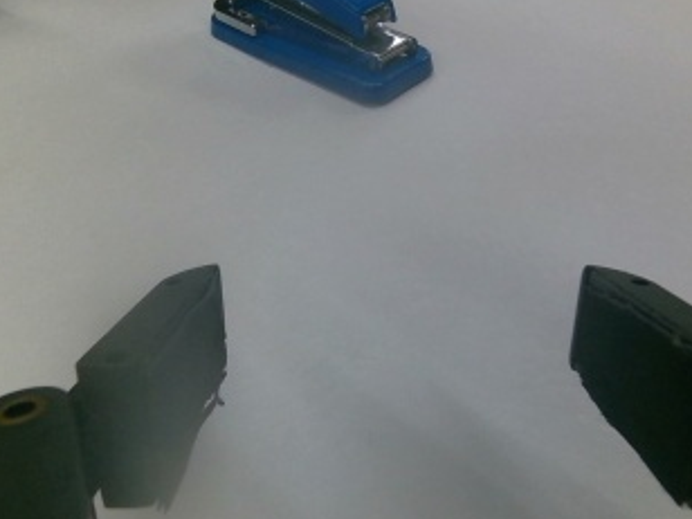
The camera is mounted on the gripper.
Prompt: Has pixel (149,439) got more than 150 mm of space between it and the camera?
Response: nope

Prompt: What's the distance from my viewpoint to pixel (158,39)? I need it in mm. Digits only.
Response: 287

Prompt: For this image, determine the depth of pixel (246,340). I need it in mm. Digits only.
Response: 152

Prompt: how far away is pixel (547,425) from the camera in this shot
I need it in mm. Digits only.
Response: 130

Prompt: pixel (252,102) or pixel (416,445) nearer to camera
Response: pixel (416,445)

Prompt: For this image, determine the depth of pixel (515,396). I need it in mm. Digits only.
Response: 136

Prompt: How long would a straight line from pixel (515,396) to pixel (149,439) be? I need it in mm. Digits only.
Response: 103

